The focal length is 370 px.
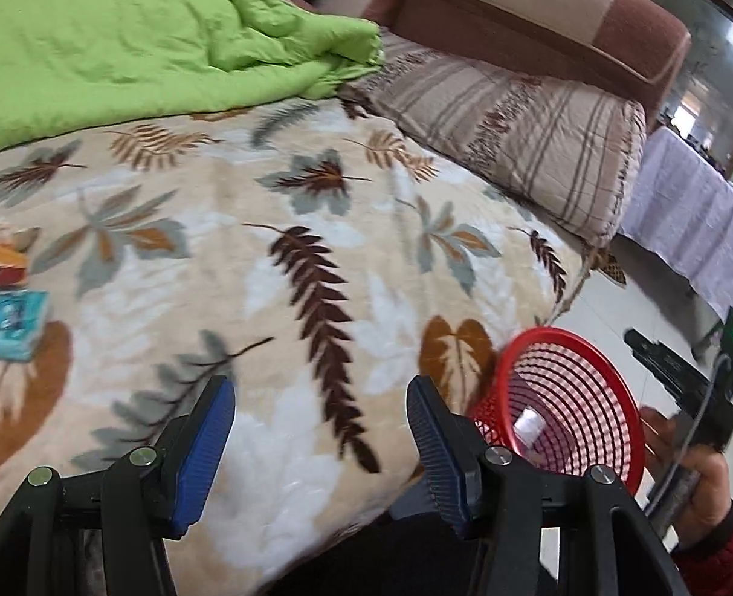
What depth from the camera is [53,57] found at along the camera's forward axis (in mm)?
328

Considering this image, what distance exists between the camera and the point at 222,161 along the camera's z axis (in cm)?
39.1

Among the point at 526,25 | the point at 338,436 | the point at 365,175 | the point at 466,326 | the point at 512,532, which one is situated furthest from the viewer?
the point at 526,25

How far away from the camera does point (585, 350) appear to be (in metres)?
0.370

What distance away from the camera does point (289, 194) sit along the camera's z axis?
1.318 feet

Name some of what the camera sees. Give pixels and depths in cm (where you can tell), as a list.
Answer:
- red basket [566,404]
- leaf-print blanket [216,271]: 29.0 cm

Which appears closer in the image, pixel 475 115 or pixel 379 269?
pixel 379 269

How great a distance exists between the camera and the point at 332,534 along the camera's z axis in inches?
8.24

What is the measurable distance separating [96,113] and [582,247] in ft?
2.654

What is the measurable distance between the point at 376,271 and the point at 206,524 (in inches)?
10.07

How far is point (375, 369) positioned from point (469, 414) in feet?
0.329

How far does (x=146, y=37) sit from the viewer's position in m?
0.442

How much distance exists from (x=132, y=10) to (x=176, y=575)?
0.775m

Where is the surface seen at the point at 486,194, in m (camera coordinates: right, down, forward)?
(0.195, -0.163, 0.559)

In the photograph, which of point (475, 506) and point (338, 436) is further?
point (338, 436)

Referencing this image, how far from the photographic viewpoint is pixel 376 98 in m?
0.656

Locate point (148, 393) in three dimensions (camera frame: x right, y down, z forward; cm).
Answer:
(-13.5, 6.2, 20.0)

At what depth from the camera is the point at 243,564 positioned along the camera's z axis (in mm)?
168
